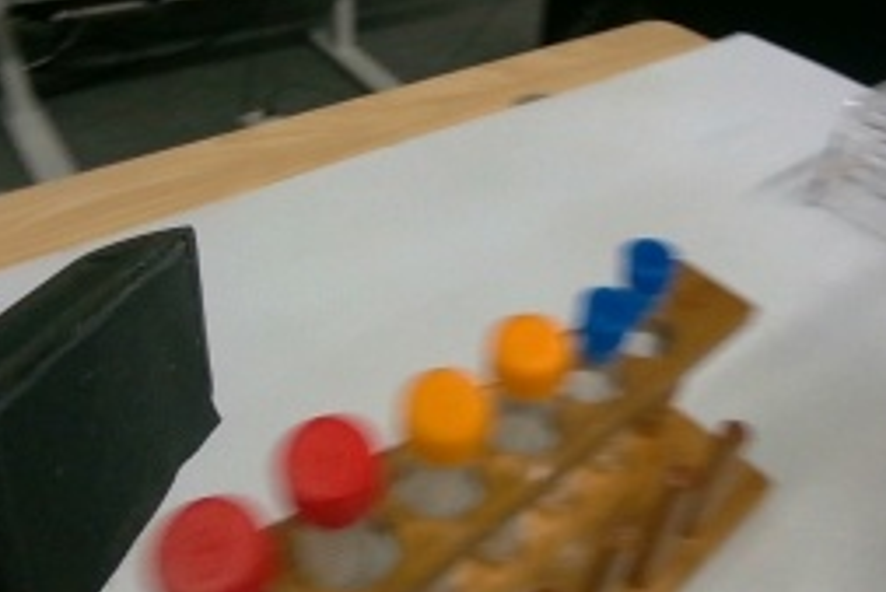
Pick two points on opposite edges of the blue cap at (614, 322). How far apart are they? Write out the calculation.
Actual size ≈ 1.8 cm
Opposite edges: (614, 288), (614, 355)
Size in the image = 355 − 288 = 67 px
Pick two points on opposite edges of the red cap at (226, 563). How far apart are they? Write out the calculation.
Actual size ≈ 2.2 cm
Opposite edges: (159, 563), (274, 563)
Size in the image = 274 − 159 = 115 px
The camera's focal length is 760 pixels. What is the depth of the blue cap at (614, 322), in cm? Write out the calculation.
Depth = focal length × actual size ÷ size in the image = 760 × 1.8 ÷ 67 = 20.4 cm
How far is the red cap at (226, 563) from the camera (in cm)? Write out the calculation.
Depth = focal length × actual size ÷ size in the image = 760 × 2.2 ÷ 115 = 14.5 cm
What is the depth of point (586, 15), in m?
1.624
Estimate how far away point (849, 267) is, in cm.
44.3
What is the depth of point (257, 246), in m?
0.402
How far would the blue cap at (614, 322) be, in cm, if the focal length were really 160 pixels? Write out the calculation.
Depth = focal length × actual size ÷ size in the image = 160 × 1.8 ÷ 67 = 4.3 cm
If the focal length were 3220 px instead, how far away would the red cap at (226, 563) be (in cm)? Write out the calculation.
Depth = focal length × actual size ÷ size in the image = 3220 × 2.2 ÷ 115 = 61.6 cm
